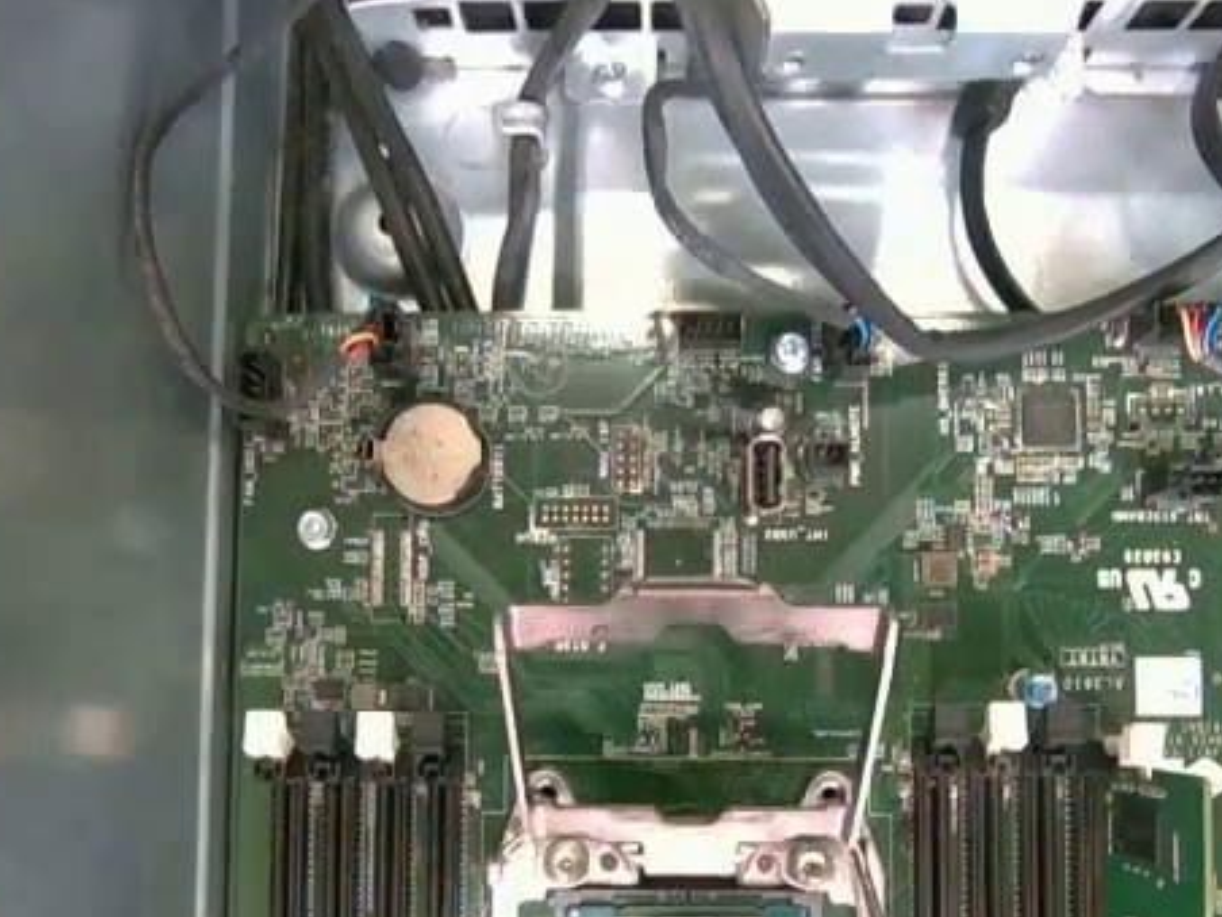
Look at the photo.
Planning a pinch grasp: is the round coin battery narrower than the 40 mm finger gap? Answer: yes
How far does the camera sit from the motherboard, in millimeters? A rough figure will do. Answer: 212 mm
